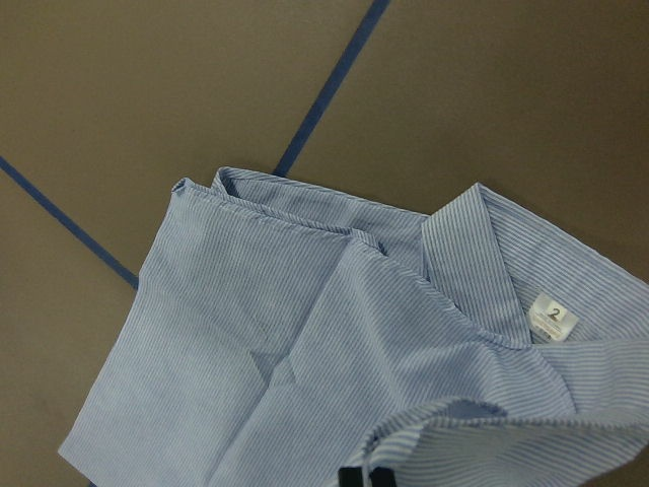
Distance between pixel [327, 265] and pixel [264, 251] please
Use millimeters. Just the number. 55
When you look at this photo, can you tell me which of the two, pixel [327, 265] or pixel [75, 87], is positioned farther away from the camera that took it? pixel [75, 87]
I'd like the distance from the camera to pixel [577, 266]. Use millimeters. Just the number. 271
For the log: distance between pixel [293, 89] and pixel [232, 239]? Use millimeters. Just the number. 117
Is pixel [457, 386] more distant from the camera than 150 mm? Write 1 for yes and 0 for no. 1
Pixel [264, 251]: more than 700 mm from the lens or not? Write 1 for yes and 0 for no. 0
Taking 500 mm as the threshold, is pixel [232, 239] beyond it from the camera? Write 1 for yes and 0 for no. 0
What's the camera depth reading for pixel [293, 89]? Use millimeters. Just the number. 322
